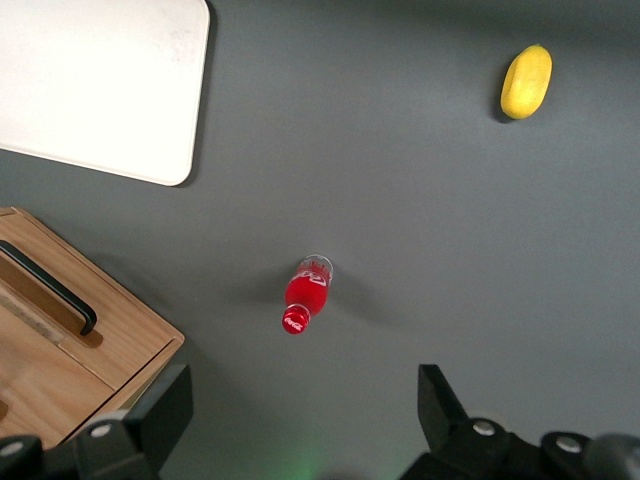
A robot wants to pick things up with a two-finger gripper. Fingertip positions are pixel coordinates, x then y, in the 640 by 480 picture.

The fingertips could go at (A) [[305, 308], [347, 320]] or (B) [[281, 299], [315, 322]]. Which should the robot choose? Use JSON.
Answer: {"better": "B", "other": "finger_hits_object"}

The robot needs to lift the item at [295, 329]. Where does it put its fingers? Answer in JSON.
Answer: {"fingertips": [[278, 304], [319, 319]]}

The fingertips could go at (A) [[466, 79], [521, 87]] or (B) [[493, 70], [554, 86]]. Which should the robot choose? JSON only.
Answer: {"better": "B", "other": "finger_hits_object"}

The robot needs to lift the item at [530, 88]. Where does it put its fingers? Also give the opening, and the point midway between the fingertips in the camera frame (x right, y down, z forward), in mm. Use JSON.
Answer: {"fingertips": [[490, 79], [554, 85]], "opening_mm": 82, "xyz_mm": [258, -205, 497]}

